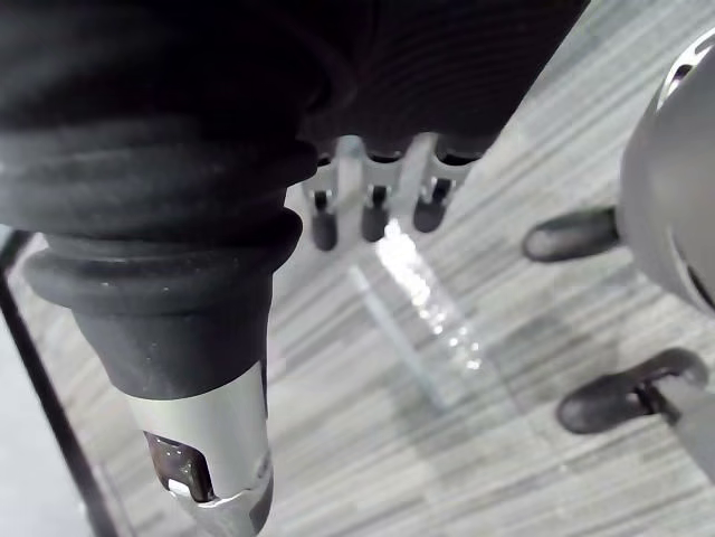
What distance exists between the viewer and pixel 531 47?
65 mm

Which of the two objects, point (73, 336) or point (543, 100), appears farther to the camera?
point (73, 336)

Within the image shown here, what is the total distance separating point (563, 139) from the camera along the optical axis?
0.472 m

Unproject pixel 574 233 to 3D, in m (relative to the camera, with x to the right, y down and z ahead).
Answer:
(0.311, -0.065, 0.462)

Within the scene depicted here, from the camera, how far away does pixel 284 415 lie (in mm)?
696

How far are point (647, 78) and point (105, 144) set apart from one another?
62.2cm

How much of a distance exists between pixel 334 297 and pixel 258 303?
22.42 inches

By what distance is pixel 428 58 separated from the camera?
60mm

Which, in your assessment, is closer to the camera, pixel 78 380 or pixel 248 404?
pixel 248 404

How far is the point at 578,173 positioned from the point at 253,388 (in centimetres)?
54.9

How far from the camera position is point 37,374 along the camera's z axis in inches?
38.44

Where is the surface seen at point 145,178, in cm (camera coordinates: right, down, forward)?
(-2.5, -1.2, 4.1)

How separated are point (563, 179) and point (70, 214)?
1.854 ft

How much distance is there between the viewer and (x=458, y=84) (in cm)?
7.0

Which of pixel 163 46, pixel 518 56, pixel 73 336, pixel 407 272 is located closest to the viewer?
pixel 163 46

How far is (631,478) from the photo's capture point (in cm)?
45.4

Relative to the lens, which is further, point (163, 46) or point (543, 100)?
point (543, 100)

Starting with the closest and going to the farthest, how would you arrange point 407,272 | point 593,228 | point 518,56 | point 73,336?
point 518,56
point 593,228
point 407,272
point 73,336

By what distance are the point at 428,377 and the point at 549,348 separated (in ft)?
0.612

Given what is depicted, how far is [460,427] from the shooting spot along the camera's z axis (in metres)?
0.550

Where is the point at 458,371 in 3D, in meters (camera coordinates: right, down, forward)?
(0.180, 0.148, 0.547)

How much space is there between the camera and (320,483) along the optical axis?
66.7 centimetres

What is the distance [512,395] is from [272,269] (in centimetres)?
55.3
